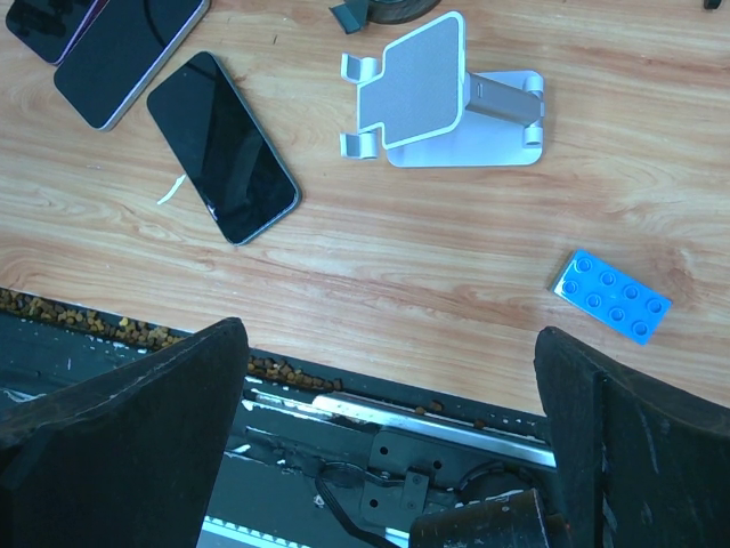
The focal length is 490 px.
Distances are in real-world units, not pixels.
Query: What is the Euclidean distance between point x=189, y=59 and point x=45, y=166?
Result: around 6.5 inches
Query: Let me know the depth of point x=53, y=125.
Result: around 17.4 inches
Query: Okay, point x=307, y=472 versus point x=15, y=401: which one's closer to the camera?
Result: point x=307, y=472
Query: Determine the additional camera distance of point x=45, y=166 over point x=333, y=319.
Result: around 2.7 inches
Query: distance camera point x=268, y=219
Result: around 15.0 inches
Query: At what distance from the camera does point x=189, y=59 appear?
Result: around 15.6 inches
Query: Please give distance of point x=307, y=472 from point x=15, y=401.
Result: around 10.6 inches
